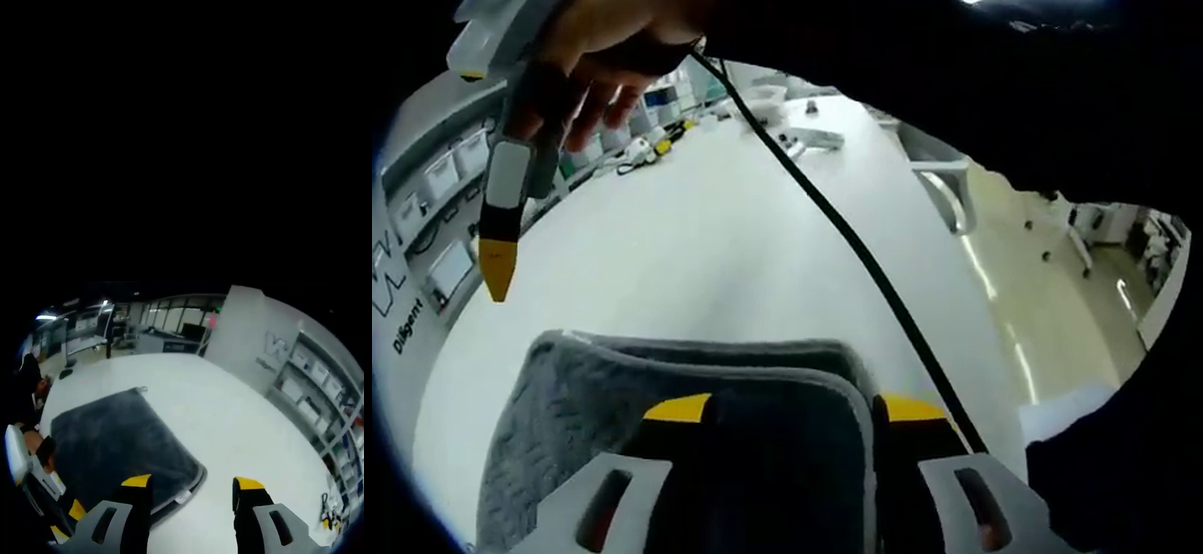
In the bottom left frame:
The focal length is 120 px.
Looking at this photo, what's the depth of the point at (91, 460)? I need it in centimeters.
17.5cm
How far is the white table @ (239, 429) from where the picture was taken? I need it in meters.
0.394m
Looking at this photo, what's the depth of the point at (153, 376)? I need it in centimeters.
49.0cm
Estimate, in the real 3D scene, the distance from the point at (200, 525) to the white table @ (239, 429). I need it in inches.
12.8in
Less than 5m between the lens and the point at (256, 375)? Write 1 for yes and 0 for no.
1
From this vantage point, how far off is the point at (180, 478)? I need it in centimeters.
21.1cm
